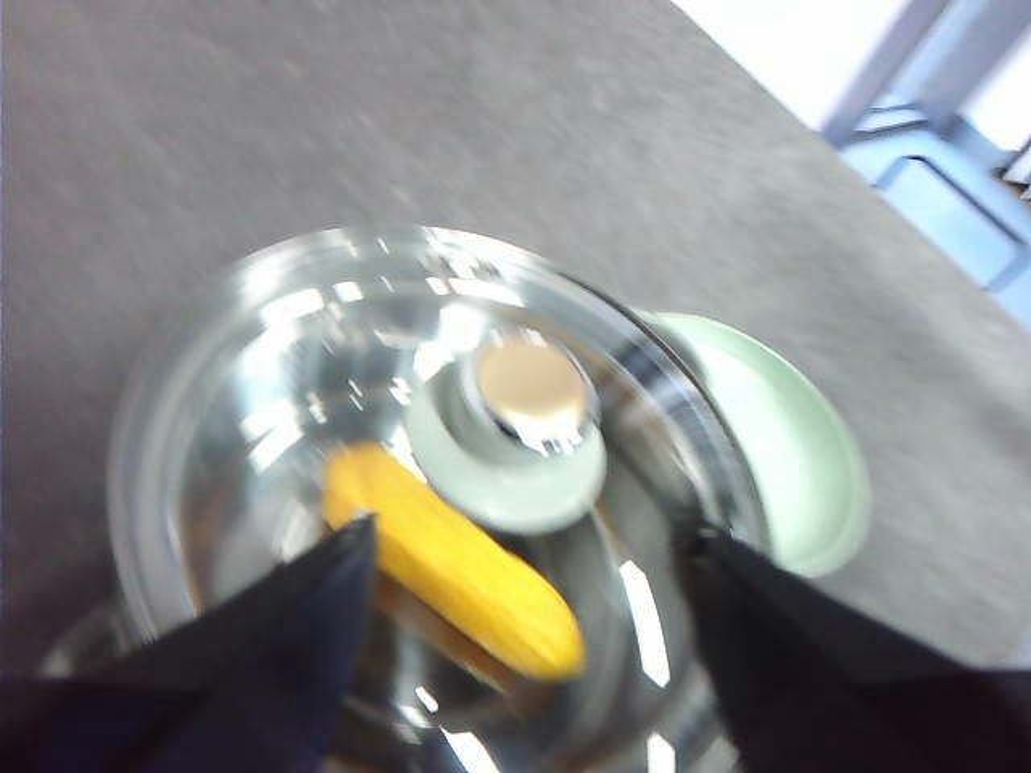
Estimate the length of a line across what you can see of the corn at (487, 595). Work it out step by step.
Actual size ≈ 11.1 cm
Edges: (325, 465), (579, 668)
Size in pixels = √((579 - 325)² + (668 - 465)²) = 325 px
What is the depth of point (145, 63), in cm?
56.9
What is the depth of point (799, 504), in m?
0.494
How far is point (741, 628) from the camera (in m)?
0.085
